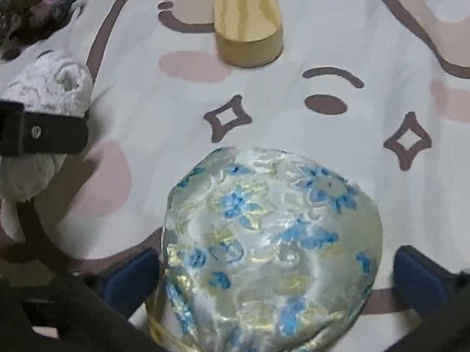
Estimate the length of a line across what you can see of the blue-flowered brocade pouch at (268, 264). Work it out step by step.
Real size ≈ 7.3 cm
Edges: (162, 243), (373, 285)
Size in the image = √((373 − 162)² + (285 − 243)²) = 215 px
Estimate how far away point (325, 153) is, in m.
0.202
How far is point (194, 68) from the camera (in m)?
0.244
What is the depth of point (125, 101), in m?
0.228
